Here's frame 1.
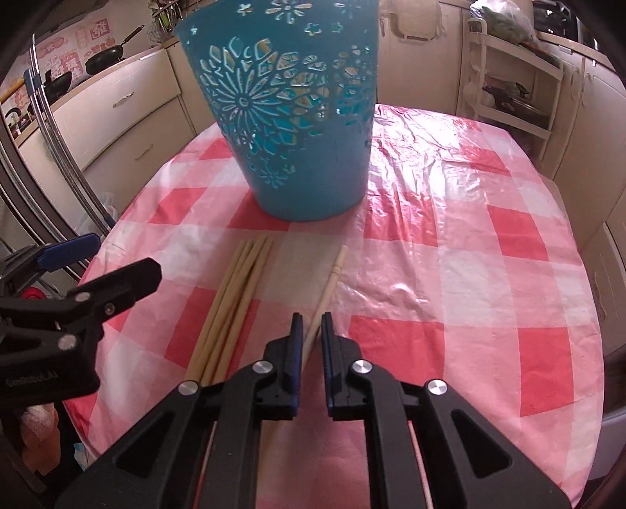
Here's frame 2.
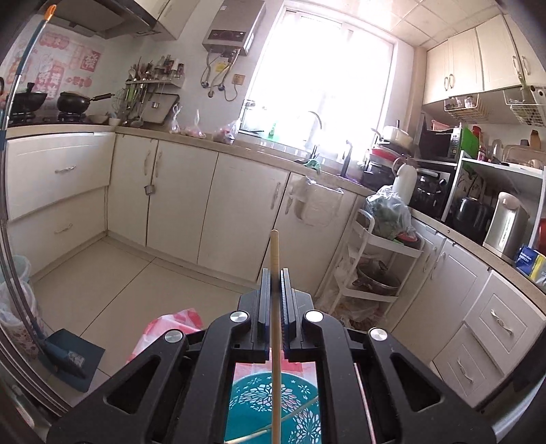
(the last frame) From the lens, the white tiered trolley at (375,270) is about 99.3 cm away.
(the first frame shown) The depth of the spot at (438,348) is 11.1 cm.
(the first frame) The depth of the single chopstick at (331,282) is 14.7 cm.
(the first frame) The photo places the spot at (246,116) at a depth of 10.9 cm.
